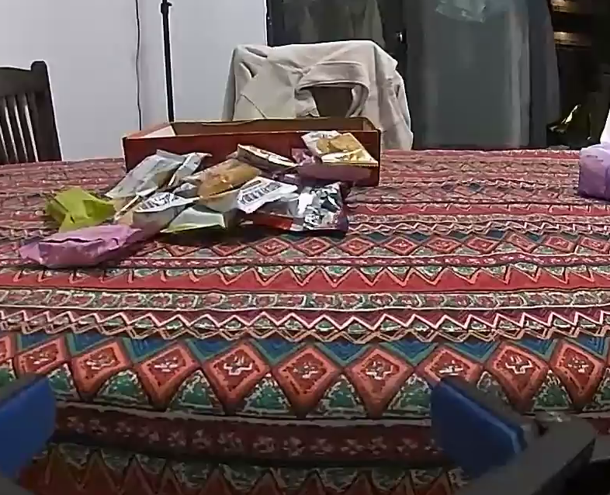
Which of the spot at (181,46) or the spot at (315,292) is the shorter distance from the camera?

The spot at (315,292).

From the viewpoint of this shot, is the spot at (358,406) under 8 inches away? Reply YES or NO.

NO.

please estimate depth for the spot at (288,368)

11.3 inches.

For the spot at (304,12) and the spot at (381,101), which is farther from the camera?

The spot at (304,12).

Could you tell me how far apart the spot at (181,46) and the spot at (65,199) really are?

69.5 inches.

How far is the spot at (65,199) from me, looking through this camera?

21.3 inches.

